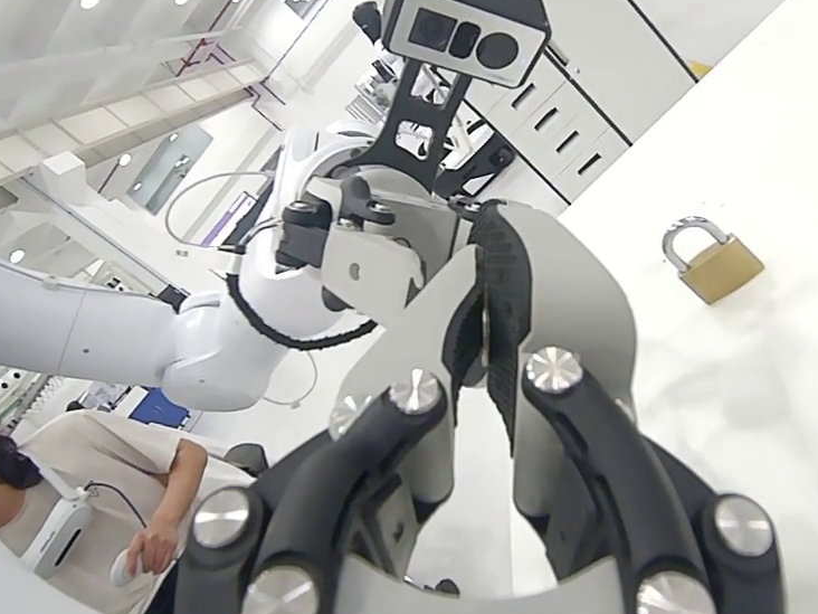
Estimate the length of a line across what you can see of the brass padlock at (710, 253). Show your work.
Real size ≈ 4.0 cm
Opposite edges: (683, 281), (729, 235)
Apparent size = √((729 − 683)² + (281 − 235)²) = 65 px
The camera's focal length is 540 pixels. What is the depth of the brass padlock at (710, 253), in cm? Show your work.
Depth = focal length × real size ÷ apparent size = 540 × 4.0 ÷ 65 = 33.2 cm
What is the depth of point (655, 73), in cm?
174.8
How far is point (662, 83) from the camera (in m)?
1.760
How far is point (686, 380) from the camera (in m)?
0.325
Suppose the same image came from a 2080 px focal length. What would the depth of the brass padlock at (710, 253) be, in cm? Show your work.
Depth = focal length × real size ÷ apparent size = 2080 × 4.0 ÷ 65 = 128.0 cm
